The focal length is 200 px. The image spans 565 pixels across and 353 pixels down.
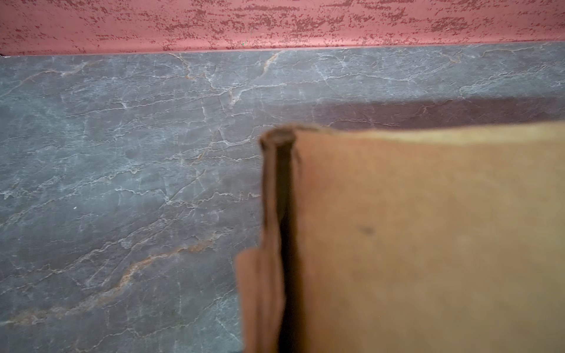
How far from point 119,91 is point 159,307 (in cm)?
25.2

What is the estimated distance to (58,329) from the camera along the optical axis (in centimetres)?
15.7

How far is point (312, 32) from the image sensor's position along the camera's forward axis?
294mm

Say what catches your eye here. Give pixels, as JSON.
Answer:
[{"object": "paper box", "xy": [428, 228]}]

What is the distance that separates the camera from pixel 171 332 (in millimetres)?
155

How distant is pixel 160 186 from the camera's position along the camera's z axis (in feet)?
0.670

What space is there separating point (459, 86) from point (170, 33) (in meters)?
0.406

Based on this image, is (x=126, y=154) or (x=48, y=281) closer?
(x=48, y=281)

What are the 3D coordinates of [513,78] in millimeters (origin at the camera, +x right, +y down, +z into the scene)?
(301, -117, 255)

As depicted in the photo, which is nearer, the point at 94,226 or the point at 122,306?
the point at 122,306

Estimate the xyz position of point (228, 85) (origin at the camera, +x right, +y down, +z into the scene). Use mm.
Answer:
(-68, -109, 260)

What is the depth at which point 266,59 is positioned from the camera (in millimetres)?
278

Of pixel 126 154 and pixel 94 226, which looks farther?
pixel 126 154

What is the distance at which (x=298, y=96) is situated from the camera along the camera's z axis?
0.822 ft

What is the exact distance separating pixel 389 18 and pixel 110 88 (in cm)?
39.2

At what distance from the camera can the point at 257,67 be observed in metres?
0.272

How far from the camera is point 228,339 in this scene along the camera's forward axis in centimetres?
15.2

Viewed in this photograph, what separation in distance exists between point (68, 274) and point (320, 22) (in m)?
0.391
